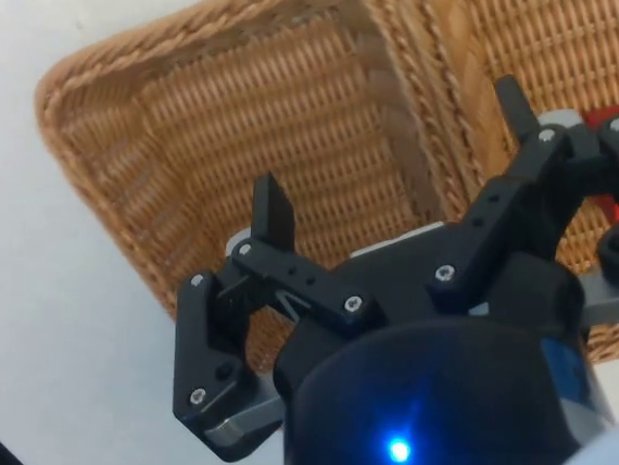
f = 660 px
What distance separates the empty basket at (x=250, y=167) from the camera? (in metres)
Roughly 0.412 m from the viewpoint.
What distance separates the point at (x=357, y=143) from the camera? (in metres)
Roughly 0.399 m from the viewpoint.
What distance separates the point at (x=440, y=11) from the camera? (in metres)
Roughly 0.307 m from the viewpoint.
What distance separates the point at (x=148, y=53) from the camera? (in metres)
Roughly 0.319 m from the viewpoint.
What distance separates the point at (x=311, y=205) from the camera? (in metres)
Roughly 0.427 m from the viewpoint.
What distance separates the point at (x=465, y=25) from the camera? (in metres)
Roughly 0.336 m from the viewpoint.
